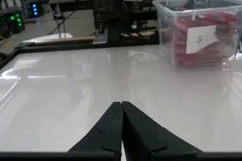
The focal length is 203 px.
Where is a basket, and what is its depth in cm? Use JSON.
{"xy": [205, 30], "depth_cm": 44.2}
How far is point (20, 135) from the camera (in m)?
0.35
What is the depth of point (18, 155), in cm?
3.5
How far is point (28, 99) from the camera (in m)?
0.46
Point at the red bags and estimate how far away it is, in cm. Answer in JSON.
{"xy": [221, 50], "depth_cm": 47.5}
